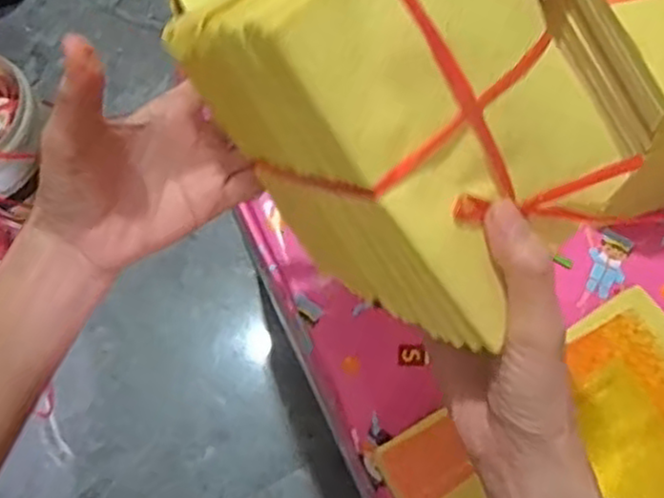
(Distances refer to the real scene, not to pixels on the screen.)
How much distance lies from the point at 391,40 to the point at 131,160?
0.173 meters

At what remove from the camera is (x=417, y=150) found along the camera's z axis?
269 mm

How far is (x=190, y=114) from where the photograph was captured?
0.377 meters

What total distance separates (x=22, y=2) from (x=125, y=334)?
784 millimetres

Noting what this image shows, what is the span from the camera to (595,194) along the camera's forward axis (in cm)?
31.0

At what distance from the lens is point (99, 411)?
1.257 m

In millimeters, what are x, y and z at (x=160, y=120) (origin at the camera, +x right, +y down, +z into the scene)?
(-90, -69, 369)

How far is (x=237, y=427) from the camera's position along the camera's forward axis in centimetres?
125.4

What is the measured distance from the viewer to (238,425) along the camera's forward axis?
125.4cm

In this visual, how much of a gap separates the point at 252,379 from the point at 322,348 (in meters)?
0.751

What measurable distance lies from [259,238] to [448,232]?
317 millimetres

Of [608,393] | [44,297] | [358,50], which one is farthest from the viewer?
[608,393]

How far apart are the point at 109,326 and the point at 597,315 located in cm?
95.8

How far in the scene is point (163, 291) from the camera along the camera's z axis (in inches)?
51.09

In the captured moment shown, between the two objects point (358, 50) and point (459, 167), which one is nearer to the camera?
point (358, 50)

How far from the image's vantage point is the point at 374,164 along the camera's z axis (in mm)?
261

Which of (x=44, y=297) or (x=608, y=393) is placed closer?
(x=44, y=297)

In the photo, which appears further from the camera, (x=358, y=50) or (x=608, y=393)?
(x=608, y=393)

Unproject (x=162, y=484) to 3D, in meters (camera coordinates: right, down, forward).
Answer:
(-0.270, 0.365, 1.232)

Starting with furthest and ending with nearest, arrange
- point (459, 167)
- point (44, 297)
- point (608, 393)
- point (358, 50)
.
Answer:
point (608, 393)
point (44, 297)
point (459, 167)
point (358, 50)

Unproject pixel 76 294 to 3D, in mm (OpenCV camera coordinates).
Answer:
(-131, 20, 378)

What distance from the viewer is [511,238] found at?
0.283 m

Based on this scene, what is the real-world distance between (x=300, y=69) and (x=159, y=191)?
0.169 metres
